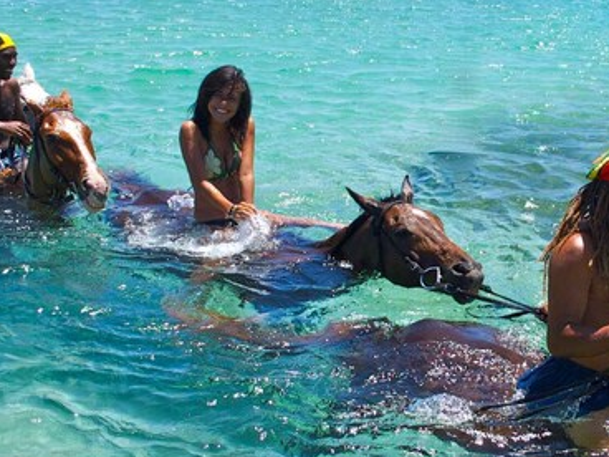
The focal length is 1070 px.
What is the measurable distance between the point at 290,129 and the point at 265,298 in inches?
249

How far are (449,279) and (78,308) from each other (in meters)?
2.71

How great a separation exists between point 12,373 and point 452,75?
1186cm

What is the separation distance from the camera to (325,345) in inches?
252

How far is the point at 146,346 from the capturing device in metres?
6.79

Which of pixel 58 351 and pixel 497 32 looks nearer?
pixel 58 351

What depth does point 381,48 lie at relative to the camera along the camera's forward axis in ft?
65.2

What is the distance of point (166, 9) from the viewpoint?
25.1 meters

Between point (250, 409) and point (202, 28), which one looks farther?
point (202, 28)

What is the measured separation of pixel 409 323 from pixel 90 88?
32.7 ft

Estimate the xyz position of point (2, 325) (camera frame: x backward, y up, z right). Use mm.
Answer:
(-7230, -637, -1973)

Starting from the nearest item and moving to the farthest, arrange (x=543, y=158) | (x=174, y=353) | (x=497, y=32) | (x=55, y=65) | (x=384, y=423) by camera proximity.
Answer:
1. (x=384, y=423)
2. (x=174, y=353)
3. (x=543, y=158)
4. (x=55, y=65)
5. (x=497, y=32)

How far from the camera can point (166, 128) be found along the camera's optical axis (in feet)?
44.0

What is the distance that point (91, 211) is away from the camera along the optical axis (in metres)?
8.01

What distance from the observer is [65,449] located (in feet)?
18.6

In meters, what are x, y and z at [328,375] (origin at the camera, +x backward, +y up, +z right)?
(-6.06, -0.83, 0.14)

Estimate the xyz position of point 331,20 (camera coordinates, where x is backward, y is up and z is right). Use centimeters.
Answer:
(-2353, 458, 61)

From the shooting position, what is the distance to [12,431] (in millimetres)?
5855

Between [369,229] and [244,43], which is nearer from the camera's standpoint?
[369,229]

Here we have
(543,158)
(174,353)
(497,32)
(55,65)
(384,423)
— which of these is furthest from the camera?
(497,32)

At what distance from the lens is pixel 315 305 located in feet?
23.8

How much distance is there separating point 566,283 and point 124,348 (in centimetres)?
323

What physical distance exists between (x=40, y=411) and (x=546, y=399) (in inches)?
112
